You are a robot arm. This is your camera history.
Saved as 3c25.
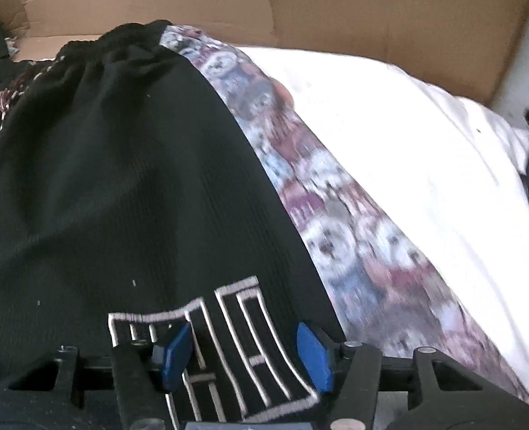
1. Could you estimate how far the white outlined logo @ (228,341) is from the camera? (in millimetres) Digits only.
157
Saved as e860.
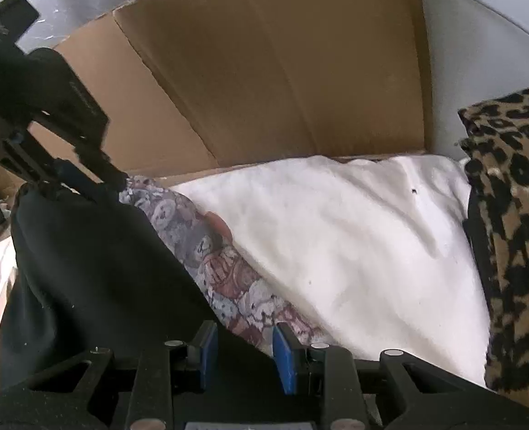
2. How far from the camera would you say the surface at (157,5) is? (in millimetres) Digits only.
219
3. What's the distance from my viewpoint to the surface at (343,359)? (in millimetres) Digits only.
82
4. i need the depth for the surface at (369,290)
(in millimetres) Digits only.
208
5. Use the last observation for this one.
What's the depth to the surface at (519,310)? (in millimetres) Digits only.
115
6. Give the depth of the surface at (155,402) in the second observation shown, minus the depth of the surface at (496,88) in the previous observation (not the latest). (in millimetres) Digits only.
-192
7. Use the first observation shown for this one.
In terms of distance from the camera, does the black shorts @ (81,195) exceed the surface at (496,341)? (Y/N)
Y
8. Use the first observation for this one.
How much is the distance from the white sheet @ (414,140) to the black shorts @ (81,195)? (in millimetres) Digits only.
232
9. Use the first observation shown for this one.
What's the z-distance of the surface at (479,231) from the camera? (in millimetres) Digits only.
179
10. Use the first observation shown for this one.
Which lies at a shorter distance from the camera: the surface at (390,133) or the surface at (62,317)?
surface at (62,317)
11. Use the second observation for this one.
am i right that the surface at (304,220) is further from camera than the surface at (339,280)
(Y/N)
Y
